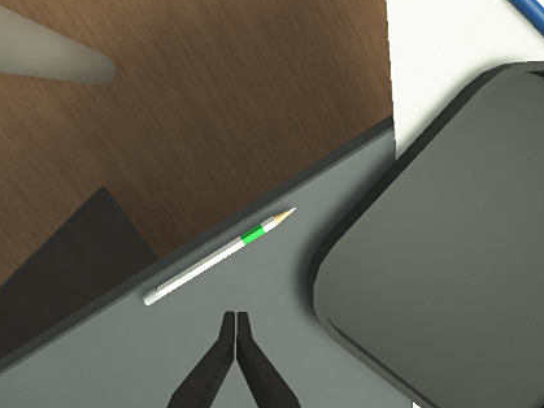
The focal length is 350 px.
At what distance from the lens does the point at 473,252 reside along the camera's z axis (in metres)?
0.316

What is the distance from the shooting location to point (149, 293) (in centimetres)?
26.0

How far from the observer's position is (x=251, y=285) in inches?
11.17

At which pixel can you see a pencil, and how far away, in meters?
(213, 257), 0.261 meters

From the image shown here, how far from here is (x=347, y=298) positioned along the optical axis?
0.302m

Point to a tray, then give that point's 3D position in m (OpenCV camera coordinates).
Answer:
(497,259), at (0.190, 0.045, 0.324)

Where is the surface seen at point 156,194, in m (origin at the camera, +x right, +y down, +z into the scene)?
(-0.384, -0.033, 1.101)

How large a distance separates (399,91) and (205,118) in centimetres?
88.1

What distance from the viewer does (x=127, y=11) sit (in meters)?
0.919

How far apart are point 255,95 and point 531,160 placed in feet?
2.881

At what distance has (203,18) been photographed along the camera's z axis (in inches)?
38.30

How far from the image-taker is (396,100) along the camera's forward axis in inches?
10.35

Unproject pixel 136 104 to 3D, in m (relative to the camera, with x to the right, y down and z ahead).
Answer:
(-0.420, -0.307, 1.003)

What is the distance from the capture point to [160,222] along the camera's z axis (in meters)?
1.133
